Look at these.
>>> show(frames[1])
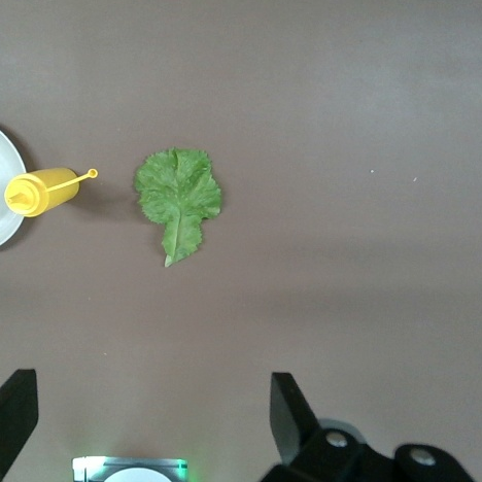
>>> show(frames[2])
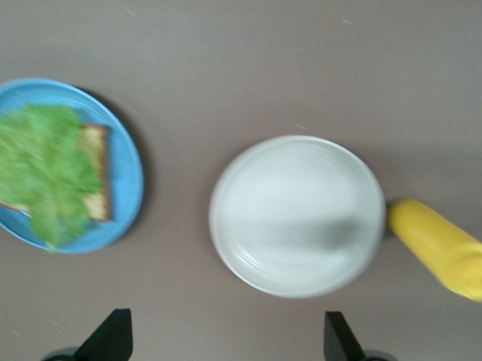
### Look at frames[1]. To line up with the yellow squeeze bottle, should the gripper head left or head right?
Left.

